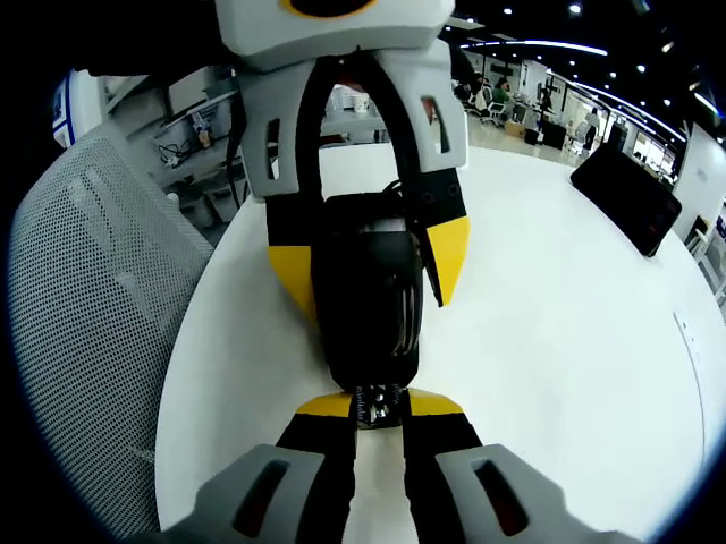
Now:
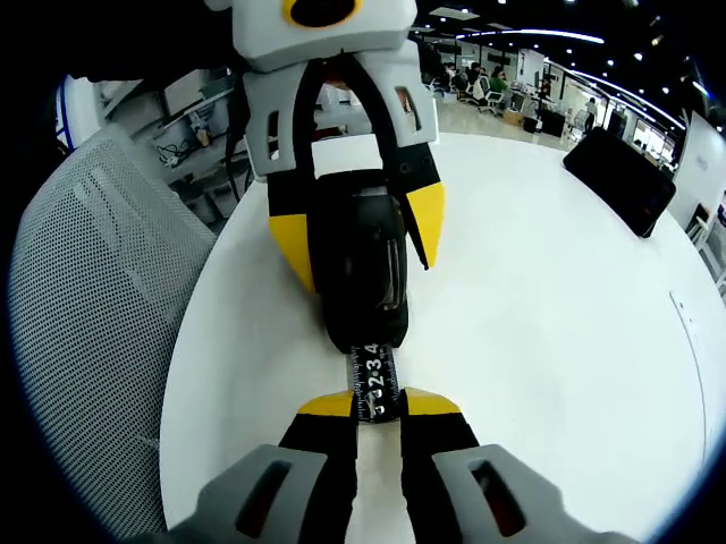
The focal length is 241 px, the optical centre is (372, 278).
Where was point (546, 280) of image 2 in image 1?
[553, 304]
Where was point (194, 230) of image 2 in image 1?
[190, 240]
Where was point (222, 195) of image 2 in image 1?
[222, 198]
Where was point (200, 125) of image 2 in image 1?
[202, 126]
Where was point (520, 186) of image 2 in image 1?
[526, 203]
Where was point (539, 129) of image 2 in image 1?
[540, 141]
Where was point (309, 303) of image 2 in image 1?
[306, 328]
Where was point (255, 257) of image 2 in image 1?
[253, 272]
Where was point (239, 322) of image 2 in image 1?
[235, 342]
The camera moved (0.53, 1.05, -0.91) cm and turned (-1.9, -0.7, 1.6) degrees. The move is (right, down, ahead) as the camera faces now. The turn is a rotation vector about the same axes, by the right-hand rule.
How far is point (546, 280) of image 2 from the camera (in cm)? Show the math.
In image 1: (553, 304)
Lens distortion: too large to triangulate
Depth: about 16.6 cm
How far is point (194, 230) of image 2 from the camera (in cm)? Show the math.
In image 1: (190, 240)
Lens distortion: too large to triangulate
Depth: about 20.9 cm
